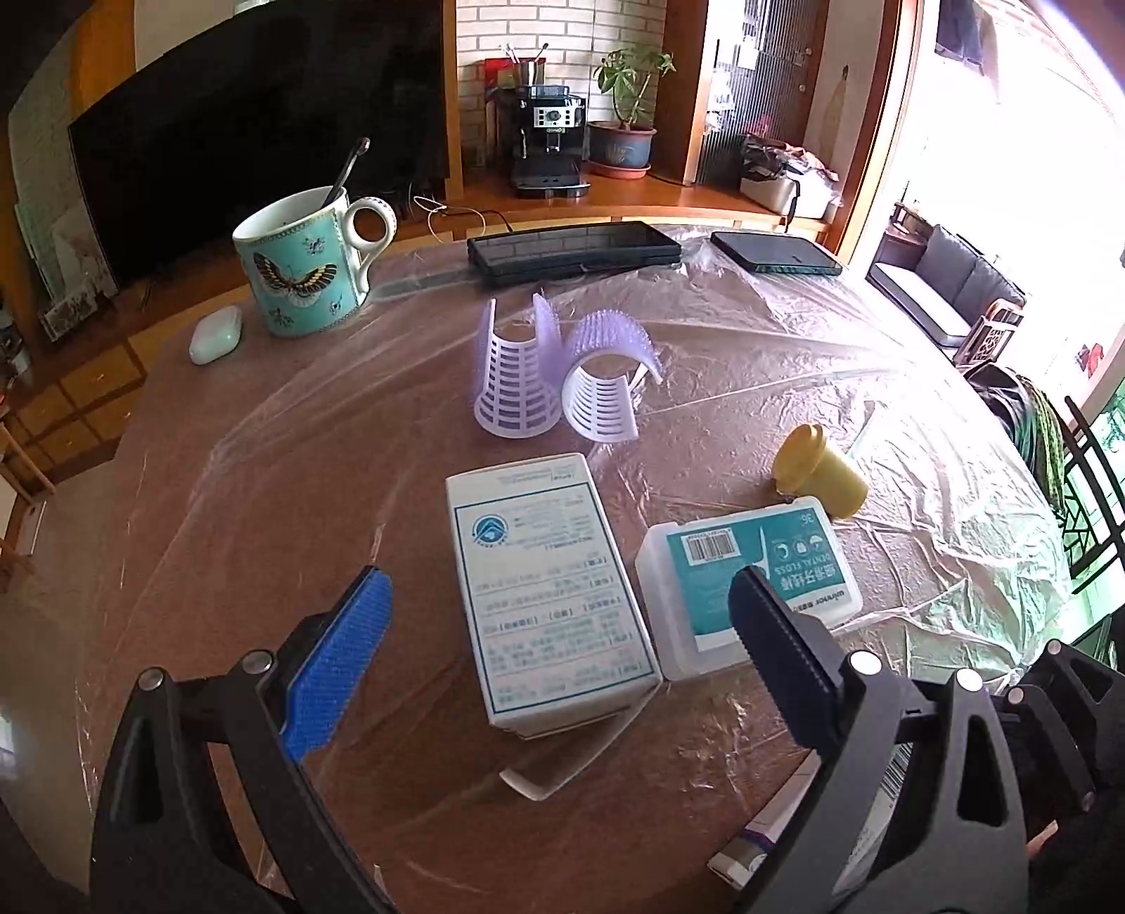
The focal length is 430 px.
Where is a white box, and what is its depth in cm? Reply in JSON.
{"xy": [553, 598], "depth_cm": 10.9}
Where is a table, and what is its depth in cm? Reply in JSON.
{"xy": [247, 493], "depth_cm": 17.3}
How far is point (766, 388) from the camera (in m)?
0.231
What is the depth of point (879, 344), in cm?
28.0
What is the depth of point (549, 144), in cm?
101.3
